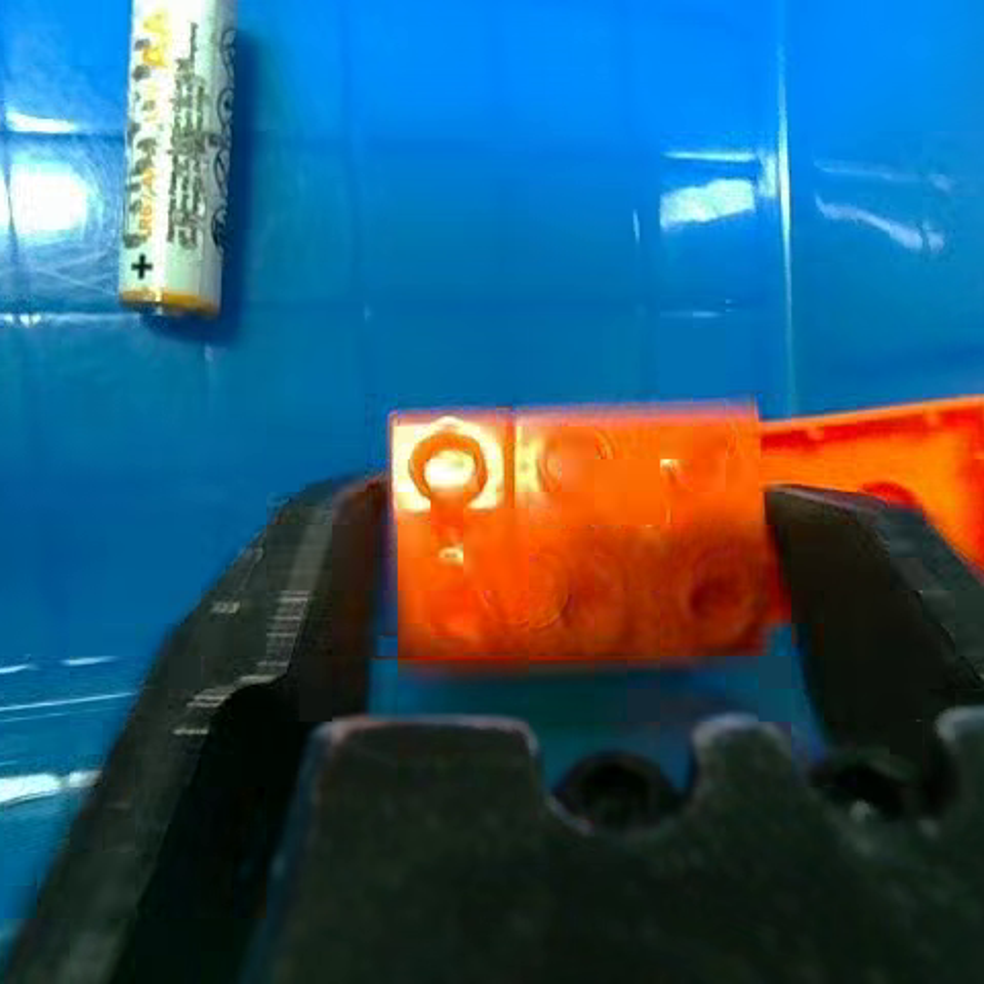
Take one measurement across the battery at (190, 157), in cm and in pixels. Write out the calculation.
True size: about 1.5 cm
Endpoints: (126, 154), (231, 159)
Apparent size = sqrt((231 - 126)^2 + (159 - 154)^2) = 105 px
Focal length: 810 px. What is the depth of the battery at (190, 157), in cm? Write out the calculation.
Distance from the camera = focal length * true size / apparent size = 810 * 1.5 / 105 = 11.6 cm
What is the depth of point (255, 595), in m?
0.071
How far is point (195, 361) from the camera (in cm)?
12.6
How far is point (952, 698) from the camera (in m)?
0.066
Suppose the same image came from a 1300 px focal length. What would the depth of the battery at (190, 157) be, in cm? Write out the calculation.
Distance from the camera = focal length * true size / apparent size = 1300 * 1.5 / 105 = 18.6 cm
